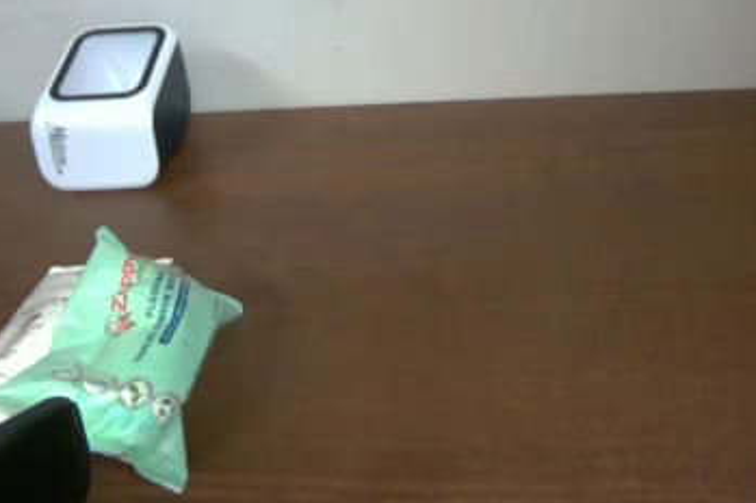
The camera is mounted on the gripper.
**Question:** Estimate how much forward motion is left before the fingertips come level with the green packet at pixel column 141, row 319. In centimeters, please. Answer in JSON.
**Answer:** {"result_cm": 18.8}

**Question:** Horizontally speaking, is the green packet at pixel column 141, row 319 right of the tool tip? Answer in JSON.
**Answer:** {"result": false}

